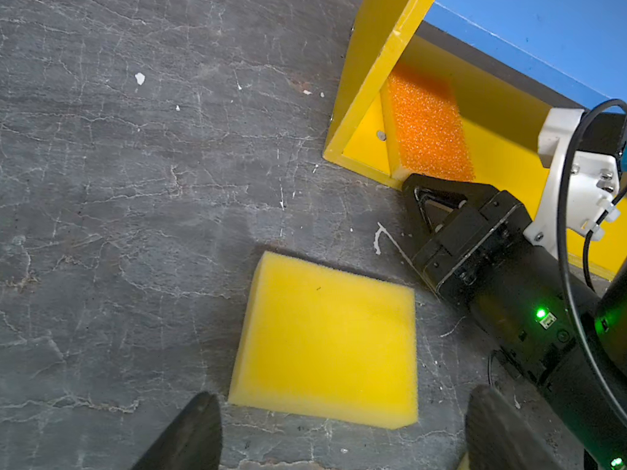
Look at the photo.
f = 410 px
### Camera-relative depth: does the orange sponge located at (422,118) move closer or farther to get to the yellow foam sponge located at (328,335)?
closer

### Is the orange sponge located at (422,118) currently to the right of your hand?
yes

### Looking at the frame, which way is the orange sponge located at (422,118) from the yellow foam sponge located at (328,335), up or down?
up

